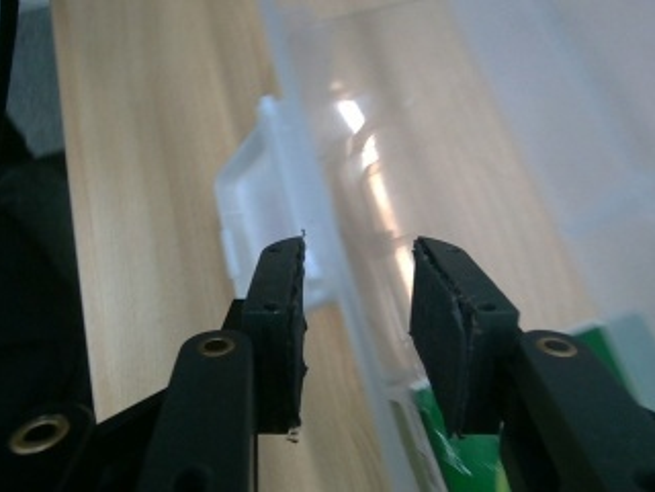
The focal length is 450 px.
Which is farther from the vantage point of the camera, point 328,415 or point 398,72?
point 398,72

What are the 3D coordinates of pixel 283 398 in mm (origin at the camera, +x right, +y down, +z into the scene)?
(-8, 27, 78)

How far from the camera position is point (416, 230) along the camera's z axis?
22.7 cm

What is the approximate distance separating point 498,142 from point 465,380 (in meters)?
0.200

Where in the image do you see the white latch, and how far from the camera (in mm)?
[263,193], 156 mm

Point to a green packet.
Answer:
(465, 460)

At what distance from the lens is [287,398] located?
79 mm

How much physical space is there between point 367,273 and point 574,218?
111 millimetres

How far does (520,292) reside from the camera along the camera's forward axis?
0.217 metres

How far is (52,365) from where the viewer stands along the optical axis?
0.829ft

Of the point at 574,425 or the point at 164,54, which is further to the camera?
the point at 164,54

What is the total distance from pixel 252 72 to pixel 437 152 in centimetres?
11.7

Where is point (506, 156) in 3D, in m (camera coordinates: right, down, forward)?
(0.097, -0.048, 0.241)

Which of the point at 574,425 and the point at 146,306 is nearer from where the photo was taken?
the point at 574,425

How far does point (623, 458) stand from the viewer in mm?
49

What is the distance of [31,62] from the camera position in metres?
1.012

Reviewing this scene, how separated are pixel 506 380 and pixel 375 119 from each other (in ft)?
0.652

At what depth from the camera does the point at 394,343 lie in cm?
20.9

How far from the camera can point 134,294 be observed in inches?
8.56
